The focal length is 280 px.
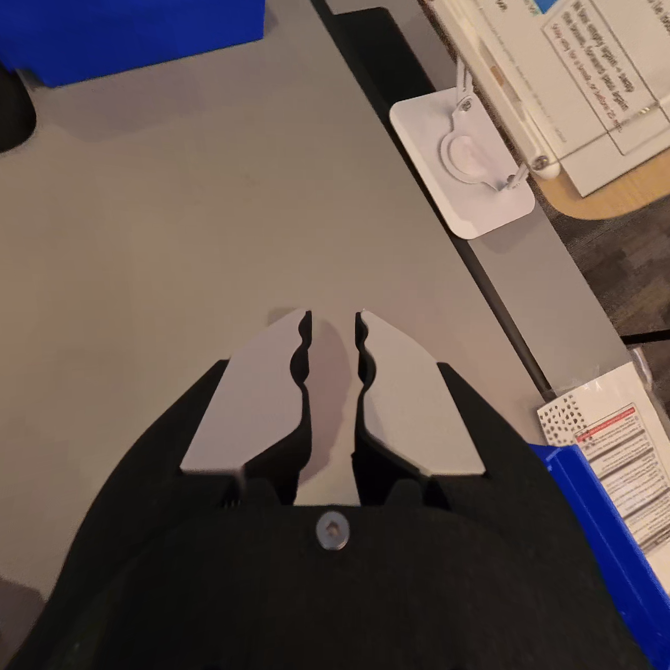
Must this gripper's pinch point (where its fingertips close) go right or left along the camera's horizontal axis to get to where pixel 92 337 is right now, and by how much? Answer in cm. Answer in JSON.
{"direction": "left", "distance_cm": 23.8}

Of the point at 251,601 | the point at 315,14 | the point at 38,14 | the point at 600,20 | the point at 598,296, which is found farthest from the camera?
the point at 598,296

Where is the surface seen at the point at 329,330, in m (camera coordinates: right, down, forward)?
(-0.006, -0.005, 0.331)

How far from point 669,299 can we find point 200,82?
229.5 centimetres

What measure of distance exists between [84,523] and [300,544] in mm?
41

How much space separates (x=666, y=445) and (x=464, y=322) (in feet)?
1.173

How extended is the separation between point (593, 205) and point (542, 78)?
0.386ft

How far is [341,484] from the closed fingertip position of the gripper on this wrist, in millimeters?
236

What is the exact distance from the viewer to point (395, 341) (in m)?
0.104

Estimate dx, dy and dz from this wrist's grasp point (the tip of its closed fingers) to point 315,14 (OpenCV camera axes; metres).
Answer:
(-0.028, -0.453, 0.263)

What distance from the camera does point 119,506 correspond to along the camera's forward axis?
0.055m

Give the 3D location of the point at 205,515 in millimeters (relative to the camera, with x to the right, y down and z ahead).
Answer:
(-23, 32, 51)

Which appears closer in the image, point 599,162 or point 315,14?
point 599,162

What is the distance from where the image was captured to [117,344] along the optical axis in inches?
11.06

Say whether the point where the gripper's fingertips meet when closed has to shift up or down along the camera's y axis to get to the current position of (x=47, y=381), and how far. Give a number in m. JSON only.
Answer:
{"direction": "down", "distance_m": 0.053}

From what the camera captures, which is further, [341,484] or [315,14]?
[315,14]

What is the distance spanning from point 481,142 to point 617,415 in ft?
1.454

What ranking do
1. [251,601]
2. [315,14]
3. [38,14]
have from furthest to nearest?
[315,14]
[38,14]
[251,601]

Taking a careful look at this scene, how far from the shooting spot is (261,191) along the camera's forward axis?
342mm

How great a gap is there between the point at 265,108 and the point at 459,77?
0.815 ft

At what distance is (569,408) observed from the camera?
15.10 inches

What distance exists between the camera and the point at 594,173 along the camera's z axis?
0.243 m

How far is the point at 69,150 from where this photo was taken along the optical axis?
302mm

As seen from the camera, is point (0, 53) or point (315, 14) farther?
point (315, 14)

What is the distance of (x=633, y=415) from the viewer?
0.403 meters

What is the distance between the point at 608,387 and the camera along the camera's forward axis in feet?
1.323

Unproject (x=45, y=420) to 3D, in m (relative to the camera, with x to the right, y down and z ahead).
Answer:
(-0.265, 0.078, 0.258)
